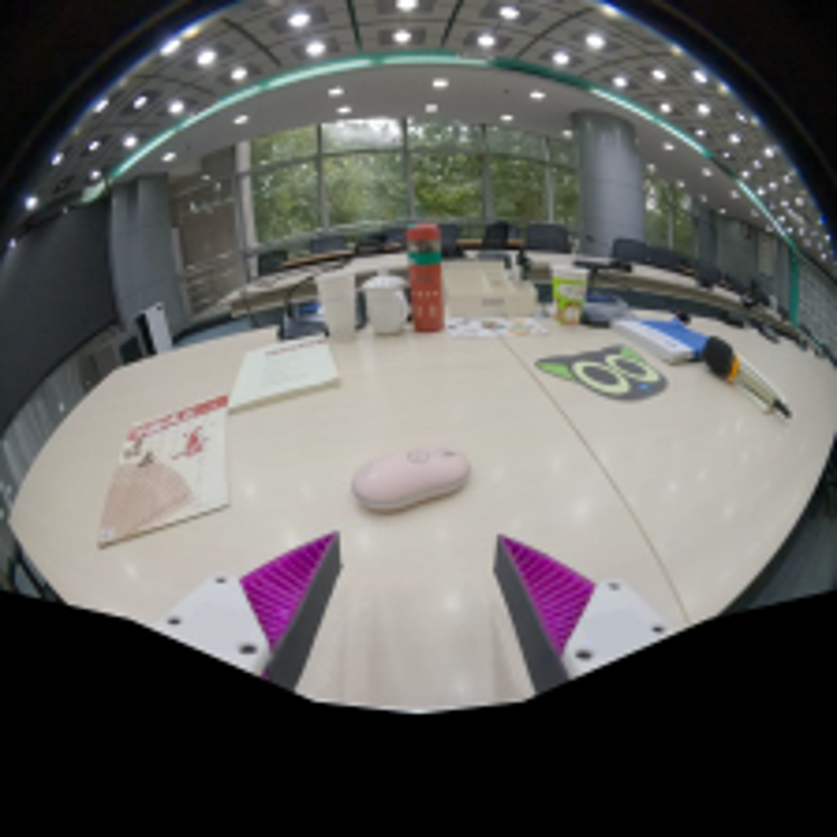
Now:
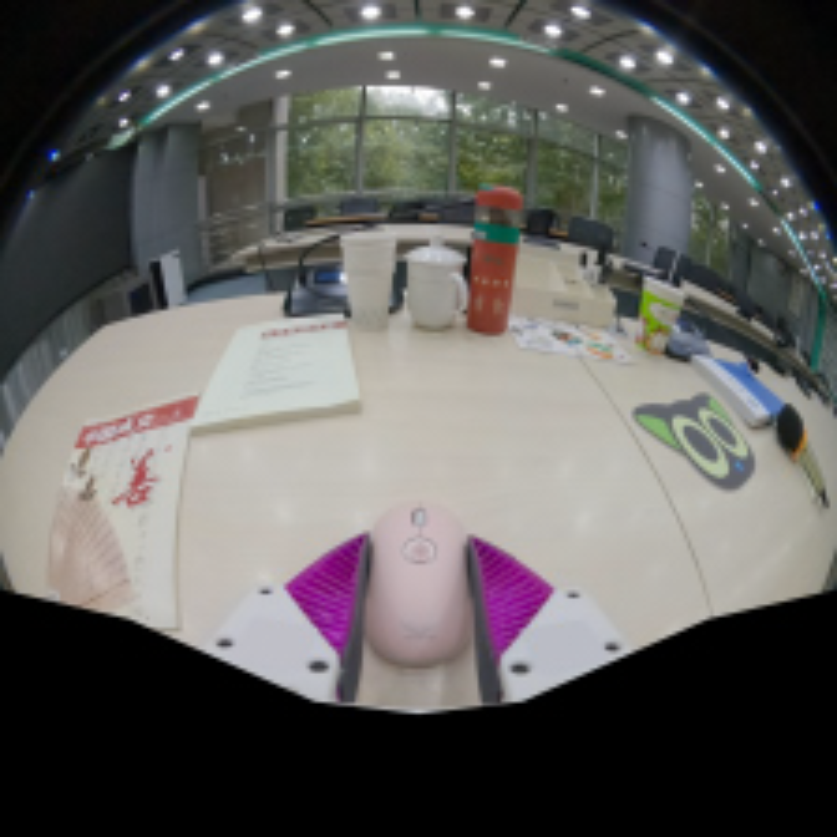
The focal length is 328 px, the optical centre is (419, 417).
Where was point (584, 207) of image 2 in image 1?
[544, 212]
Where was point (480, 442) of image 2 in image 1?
[415, 390]
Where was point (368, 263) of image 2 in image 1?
[335, 294]
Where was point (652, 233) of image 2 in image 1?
[607, 226]
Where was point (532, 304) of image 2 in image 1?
[466, 306]
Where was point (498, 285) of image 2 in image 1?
[430, 296]
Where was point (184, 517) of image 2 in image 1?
[231, 452]
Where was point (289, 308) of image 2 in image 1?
[283, 334]
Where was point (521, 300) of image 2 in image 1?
[456, 305]
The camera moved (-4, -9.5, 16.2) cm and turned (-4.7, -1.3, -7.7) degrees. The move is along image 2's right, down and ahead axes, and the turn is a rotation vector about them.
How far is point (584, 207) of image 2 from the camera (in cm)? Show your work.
In image 1: (544, 212)
Lens distortion: too large to triangulate
Estimated depth ≈ 424.1 cm
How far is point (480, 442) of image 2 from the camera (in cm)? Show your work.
In image 1: (415, 390)
Lens distortion: small
Without the rotation = (415, 390) rotated by (4.7, 1.3, 7.7) degrees = (428, 363)
Shift in y = 363 − 442 = -79 px
Pixels from centre = 363 − 417 = -54 px
Depth = (focal length × move down − pixels from centre × move ahead) / shift = (328 × (-9.5) − (-54) × 16.2) / (-79) = (-3116 − (-874.8)) / (-79) = -2241.2 / (-79) = 28.4 cm
